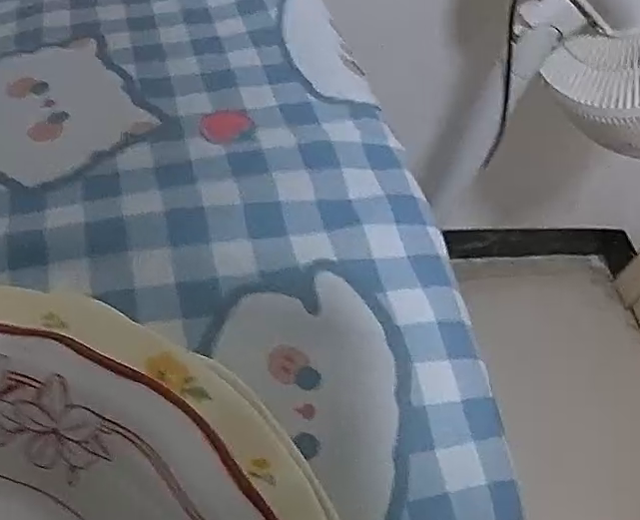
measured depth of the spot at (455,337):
0.22 m
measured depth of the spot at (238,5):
0.31 m
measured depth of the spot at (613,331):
1.20 m
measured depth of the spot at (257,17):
0.31 m
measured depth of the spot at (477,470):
0.19 m
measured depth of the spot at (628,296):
1.23 m
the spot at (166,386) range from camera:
0.13 m
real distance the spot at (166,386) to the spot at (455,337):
0.12 m
